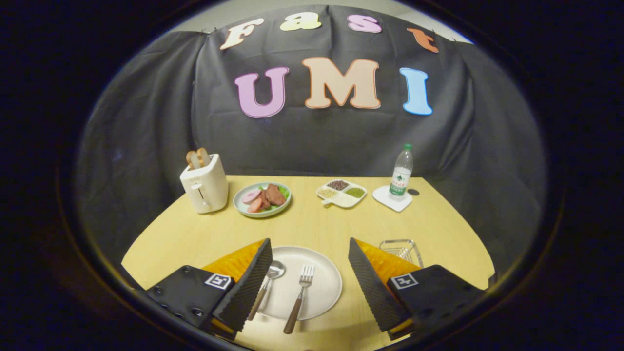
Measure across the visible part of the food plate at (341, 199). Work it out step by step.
Physical size ~ 17.8 cm
Opposite edges: (318, 188), (363, 197)
Apparent size = sqrt((363 - 318)**2 + (197 - 188)**2) = 46 px
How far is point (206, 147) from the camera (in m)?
0.805
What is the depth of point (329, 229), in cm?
42.9
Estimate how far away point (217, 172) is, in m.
0.504
